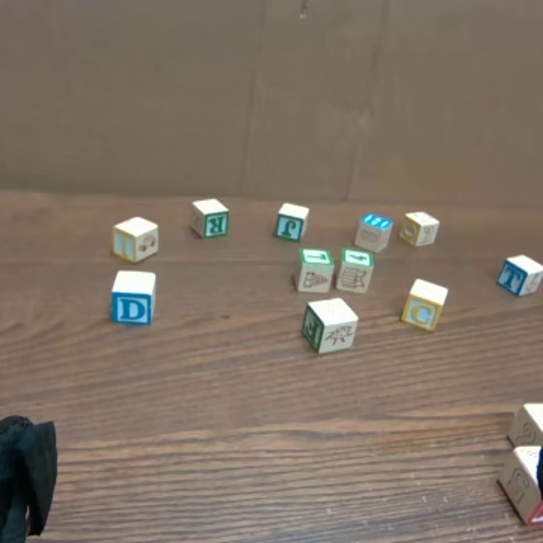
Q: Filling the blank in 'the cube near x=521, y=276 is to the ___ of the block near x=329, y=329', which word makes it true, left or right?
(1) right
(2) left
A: 1
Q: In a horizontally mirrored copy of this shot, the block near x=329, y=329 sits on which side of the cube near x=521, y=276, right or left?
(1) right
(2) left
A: 1
